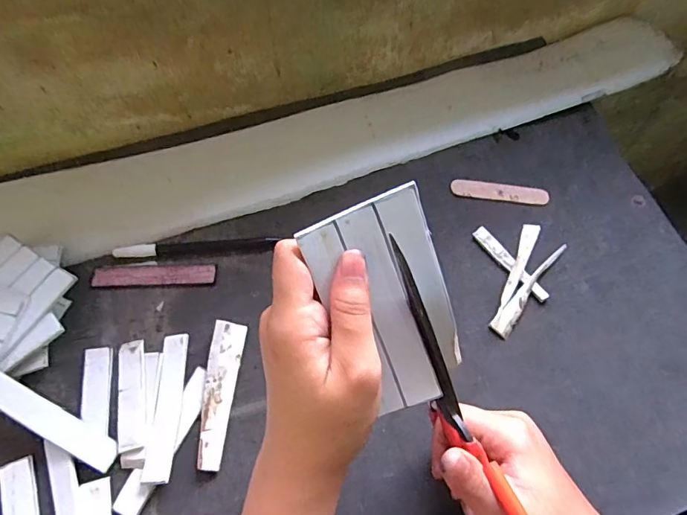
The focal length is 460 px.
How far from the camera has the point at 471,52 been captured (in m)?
0.501

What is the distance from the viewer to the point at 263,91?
45.8cm

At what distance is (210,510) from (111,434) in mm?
92

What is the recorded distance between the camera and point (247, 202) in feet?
1.418

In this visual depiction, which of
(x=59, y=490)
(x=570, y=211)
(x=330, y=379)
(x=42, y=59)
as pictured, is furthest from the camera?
(x=570, y=211)

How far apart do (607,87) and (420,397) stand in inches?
15.94

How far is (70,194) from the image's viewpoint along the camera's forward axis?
44.1 cm

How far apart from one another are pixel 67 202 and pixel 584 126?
1.686 feet

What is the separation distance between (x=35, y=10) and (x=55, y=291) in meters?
0.209

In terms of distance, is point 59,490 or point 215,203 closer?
point 59,490

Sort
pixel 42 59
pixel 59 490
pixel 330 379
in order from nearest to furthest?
pixel 330 379 < pixel 59 490 < pixel 42 59

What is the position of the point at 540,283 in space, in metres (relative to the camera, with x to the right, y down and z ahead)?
(0.169, 0.022, 0.391)

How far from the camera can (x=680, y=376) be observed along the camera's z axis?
352mm

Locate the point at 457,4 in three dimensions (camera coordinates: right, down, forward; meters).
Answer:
(0.112, -0.247, 0.446)

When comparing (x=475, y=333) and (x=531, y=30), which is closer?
(x=475, y=333)

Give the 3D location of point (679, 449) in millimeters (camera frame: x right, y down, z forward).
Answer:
(241, 138, 327)

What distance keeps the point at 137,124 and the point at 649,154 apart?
849mm

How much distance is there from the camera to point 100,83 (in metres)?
0.400

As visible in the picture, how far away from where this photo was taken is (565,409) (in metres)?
0.344

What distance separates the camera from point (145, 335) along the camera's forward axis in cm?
37.4

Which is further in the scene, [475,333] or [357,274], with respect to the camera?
[475,333]

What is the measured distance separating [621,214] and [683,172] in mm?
696

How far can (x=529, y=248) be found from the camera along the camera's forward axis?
0.400 meters
